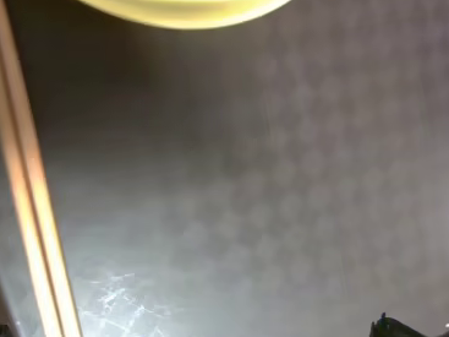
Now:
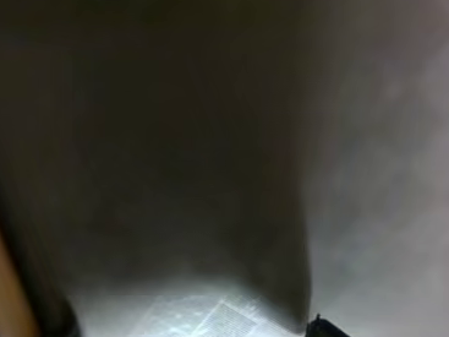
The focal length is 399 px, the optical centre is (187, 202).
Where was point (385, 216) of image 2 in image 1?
[193, 187]
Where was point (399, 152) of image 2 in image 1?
[189, 155]
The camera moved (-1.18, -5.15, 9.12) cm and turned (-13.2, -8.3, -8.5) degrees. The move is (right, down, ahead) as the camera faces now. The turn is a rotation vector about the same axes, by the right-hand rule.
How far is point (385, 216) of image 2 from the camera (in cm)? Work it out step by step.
In image 1: (193, 187)
Lens distortion: small
Corrected for the turn = (193, 187) rotated by (13.2, 8.3, 8.5) degrees = (262, 97)
Disparity in x = 262 - 385 = -123 px
Pixels from centre = 262 - 187 = 75 px
Depth = (focal length * move right - pixels from centre * move ahead) / disparity = (399 * (-1.18) - 75 * 9.12) / (-123) = (-470.82 - 684) / (-123) = -1154.82 / (-123) = 9.4 cm
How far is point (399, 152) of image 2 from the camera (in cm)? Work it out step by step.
In image 1: (189, 155)
Lens distortion: small
Corrected for the turn = (189, 155) rotated by (13.2, 8.3, 8.5) degrees = (264, 62)
Disparity in x = 264 - 399 = -135 px
Pixels from centre = 264 - 187 = 77 px
Depth = (focal length * move right - pixels from centre * move ahead) / disparity = (399 * (-1.18) - 77 * 9.12) / (-135) = (-470.82 - 702.24) / (-135) = -1173.06 / (-135) = 8.7 cm
